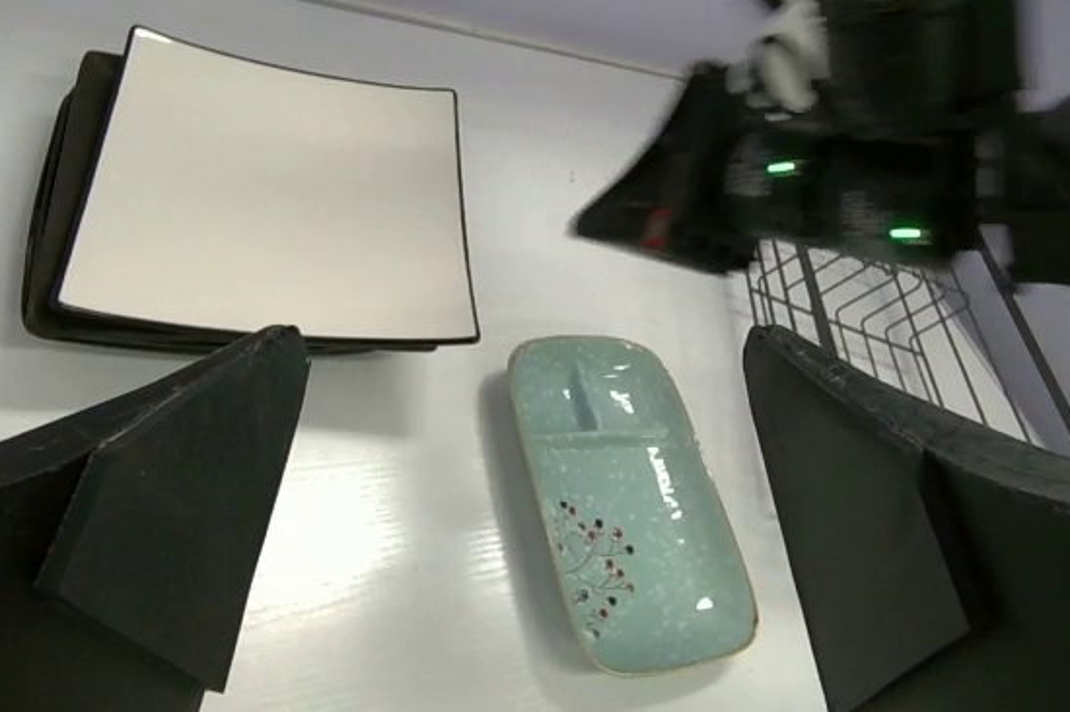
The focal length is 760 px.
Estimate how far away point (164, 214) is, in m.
0.409
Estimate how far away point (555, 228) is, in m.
0.634
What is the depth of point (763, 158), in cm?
32.6
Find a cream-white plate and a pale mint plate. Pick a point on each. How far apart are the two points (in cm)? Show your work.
Cream-white plate: at (265, 195), depth ≈ 44.8 cm
Pale mint plate: at (635, 508), depth ≈ 48.5 cm
Gap in the image plane ≈ 29.7 cm
Depth gap = 48.5 - 44.8 = 3.7 cm
Total distance = √(gap in the image plane² + depth gap²) = √(29.7² + 3.7²) = 29.9 cm
